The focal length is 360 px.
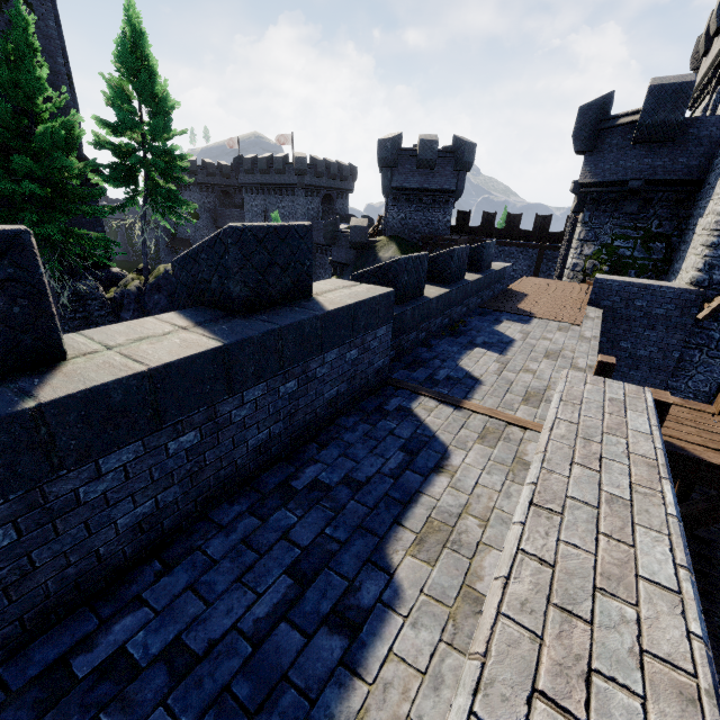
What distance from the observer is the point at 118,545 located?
9.61 feet

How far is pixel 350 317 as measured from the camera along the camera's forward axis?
16.3 feet

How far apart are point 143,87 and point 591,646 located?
981 inches

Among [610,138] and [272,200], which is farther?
[272,200]

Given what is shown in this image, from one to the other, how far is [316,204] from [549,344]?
4100 centimetres

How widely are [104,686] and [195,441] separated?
66.3 inches

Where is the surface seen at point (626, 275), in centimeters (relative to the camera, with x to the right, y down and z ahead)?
(1195, -382, 1617)

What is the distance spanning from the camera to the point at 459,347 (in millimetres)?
8398

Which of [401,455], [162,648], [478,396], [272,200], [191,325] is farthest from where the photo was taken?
[272,200]

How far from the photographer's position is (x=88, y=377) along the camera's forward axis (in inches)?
101

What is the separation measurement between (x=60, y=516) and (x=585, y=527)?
3583 millimetres

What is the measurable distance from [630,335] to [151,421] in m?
14.9

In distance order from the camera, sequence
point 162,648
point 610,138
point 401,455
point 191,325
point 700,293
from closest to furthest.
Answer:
point 162,648
point 191,325
point 401,455
point 700,293
point 610,138

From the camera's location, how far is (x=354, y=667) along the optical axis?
248 cm

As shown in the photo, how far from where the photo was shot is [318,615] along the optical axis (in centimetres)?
278

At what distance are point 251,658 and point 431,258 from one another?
9.24m

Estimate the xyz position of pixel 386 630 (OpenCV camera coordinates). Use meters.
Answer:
(0.20, 2.03, 2.70)

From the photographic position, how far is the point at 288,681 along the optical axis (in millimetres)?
2410

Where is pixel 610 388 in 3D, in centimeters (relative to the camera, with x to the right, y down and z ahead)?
(302, 35, 435)

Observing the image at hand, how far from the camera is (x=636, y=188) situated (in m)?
14.6

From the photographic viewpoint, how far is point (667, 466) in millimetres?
3059

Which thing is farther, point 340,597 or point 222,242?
point 222,242

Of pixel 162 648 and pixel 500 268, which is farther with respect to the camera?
pixel 500 268
